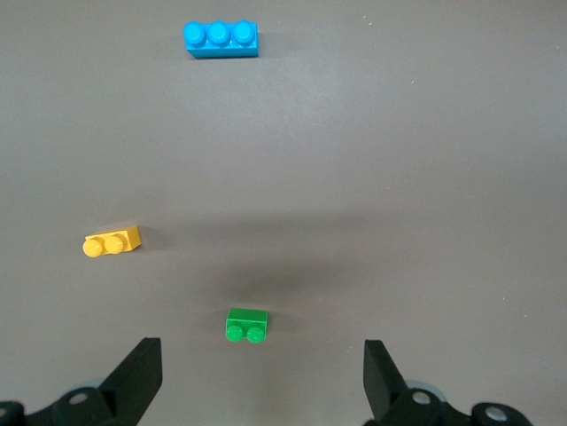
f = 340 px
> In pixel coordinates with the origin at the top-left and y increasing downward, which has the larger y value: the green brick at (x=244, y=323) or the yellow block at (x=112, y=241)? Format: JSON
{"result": "the green brick"}
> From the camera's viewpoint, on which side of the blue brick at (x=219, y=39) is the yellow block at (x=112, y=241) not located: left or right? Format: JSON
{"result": "right"}
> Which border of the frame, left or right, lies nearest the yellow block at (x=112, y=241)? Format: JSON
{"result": "left"}
